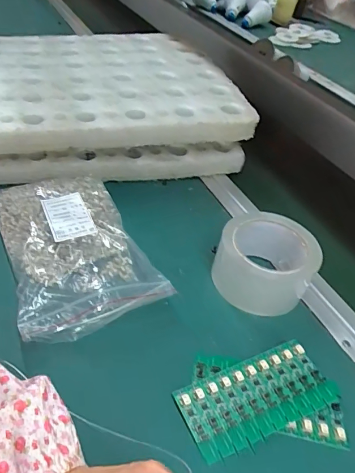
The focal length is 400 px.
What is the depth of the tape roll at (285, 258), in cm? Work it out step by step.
Edges: (212, 264), (322, 264)
Real size: about 12.2 cm
Size in the image = 322 - 212 = 110 px
Depth = focal length * real size / size in the image = 400 * 12.2 / 110 = 44.4 cm
